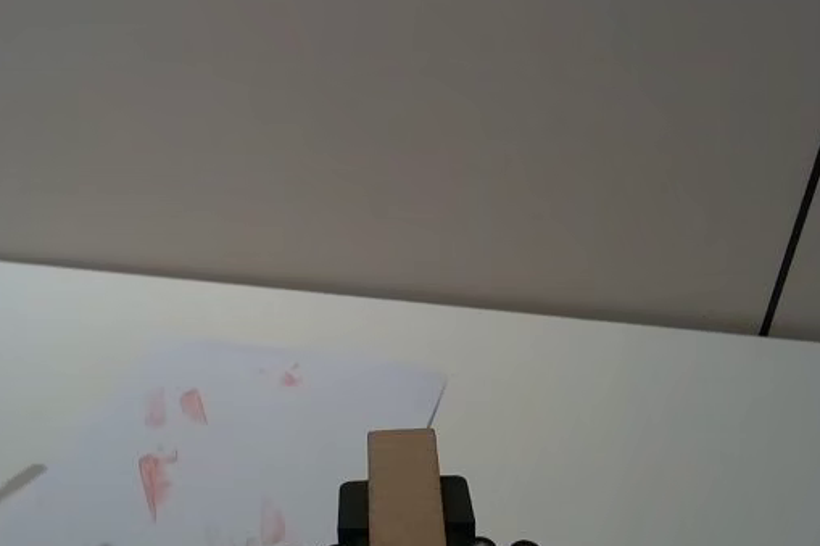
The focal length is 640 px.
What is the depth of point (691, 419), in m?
0.342
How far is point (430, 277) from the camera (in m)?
0.441
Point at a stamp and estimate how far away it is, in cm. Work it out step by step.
Position in the image: (405, 519)
Endpoints: (370, 529), (444, 526)
Size in pixels = √((444 - 370)² + (529 - 526)²) = 74 px
Actual size ≈ 1.7 cm
Distance from the camera = focal length · actual size / size in pixels = 640 · 1.7 / 74 = 14.7 cm
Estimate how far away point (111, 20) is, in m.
0.395
